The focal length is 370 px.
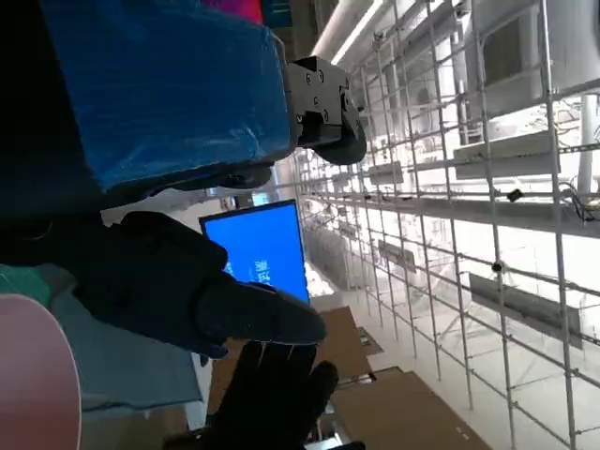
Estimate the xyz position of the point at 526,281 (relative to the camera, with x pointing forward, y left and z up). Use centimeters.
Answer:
(294.1, -183.5, -43.8)

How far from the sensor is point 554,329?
8.937ft

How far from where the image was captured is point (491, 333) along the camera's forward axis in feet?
11.248

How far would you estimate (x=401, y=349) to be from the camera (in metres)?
4.576

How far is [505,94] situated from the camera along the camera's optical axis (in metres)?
2.690

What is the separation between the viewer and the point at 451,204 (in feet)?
11.624

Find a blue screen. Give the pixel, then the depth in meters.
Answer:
[262, 246], 1.330 meters

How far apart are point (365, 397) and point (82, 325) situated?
2.810 m

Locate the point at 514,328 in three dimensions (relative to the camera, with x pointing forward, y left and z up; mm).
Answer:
(3151, -1861, -875)

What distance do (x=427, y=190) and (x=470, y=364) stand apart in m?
1.816

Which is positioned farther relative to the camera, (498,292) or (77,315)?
(498,292)

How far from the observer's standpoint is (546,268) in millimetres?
2752

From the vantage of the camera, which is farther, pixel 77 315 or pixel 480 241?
pixel 480 241

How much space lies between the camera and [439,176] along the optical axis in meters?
3.736

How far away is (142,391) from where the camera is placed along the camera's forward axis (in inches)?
41.28

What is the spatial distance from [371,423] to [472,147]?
2464mm

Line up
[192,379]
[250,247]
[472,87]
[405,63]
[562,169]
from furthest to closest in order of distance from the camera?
[405,63] → [472,87] → [562,169] → [250,247] → [192,379]

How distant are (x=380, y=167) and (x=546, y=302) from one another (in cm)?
255.4
